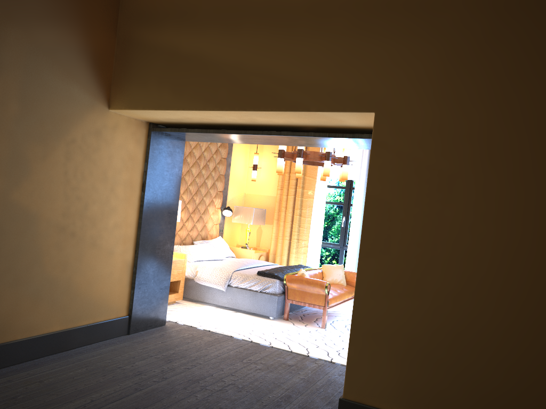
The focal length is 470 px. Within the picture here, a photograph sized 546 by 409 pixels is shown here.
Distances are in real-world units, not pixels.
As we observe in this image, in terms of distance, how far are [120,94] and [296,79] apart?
5.72ft

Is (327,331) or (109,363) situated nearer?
(109,363)

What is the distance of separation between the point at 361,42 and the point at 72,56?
93.7 inches

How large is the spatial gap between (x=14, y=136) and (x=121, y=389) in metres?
2.06

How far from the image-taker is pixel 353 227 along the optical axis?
8.16 metres

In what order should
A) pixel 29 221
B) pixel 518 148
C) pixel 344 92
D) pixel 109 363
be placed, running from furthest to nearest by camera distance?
pixel 109 363, pixel 29 221, pixel 344 92, pixel 518 148

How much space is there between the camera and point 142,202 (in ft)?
15.9

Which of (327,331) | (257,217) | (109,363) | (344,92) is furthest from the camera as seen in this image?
(257,217)

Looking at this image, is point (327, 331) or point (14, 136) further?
point (327, 331)

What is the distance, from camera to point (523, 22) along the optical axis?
290cm

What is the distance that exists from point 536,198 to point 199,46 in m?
2.79

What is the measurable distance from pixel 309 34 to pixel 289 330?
3518 millimetres

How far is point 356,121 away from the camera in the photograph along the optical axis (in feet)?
12.0

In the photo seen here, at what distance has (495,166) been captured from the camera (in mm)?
2936

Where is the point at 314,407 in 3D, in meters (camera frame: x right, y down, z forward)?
(0.32, 1.46, 3.57)

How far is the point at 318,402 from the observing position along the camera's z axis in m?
3.67

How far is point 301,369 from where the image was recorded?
4.40 meters

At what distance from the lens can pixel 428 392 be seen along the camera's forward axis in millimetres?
3059

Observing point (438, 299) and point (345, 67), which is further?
point (345, 67)

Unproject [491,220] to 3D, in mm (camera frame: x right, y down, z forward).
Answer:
(1358, 39, 2933)

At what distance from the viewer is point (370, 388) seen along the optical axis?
10.6ft

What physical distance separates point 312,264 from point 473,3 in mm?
5867

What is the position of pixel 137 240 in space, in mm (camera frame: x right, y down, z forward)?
(-1391, 268, 4864)
